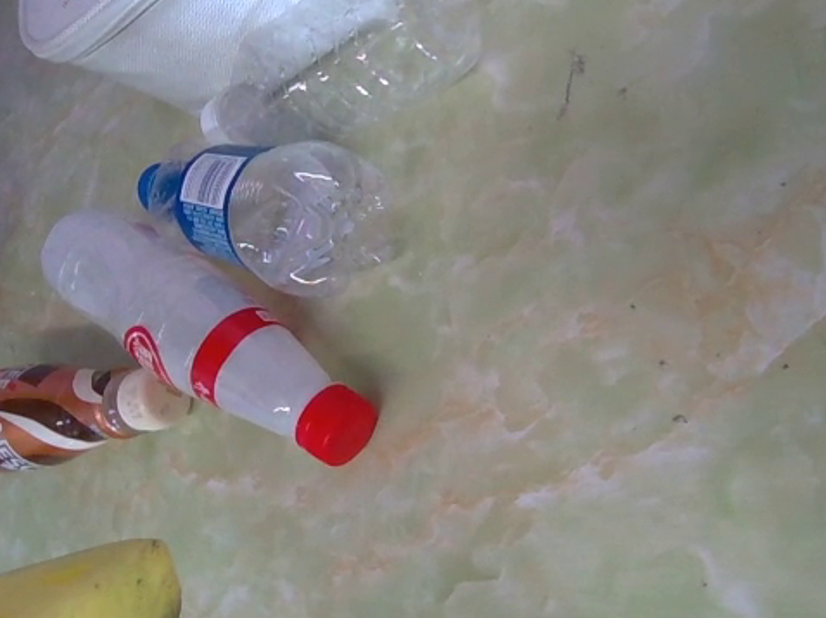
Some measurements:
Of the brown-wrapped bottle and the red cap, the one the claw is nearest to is the red cap.
